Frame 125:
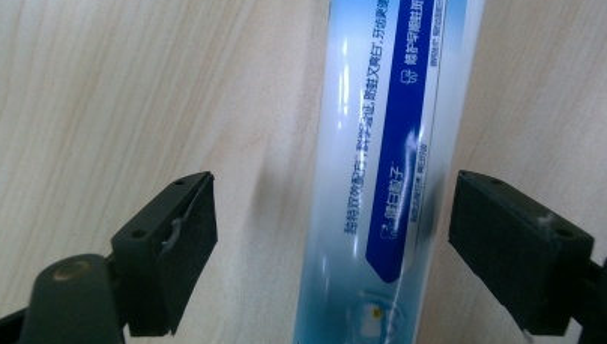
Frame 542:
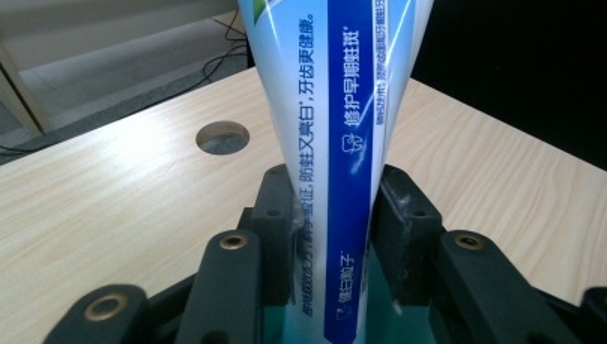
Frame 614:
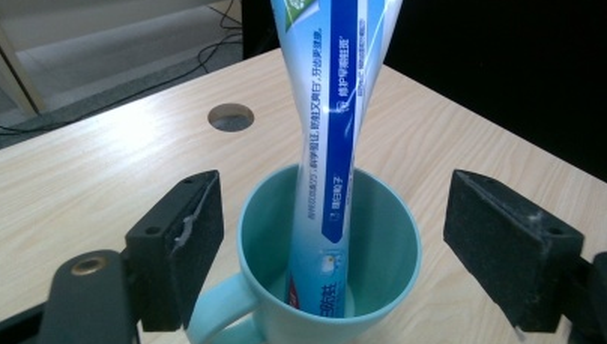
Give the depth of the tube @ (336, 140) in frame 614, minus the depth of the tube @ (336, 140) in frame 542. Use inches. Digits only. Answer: 2.0
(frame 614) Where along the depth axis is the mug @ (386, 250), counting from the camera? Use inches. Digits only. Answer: 7.2
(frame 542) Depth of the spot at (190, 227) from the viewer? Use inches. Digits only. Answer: 9.2
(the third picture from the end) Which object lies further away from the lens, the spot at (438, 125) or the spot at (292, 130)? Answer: spot at (292, 130)
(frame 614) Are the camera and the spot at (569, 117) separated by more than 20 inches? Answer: yes
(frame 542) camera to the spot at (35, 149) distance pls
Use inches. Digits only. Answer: 45.8
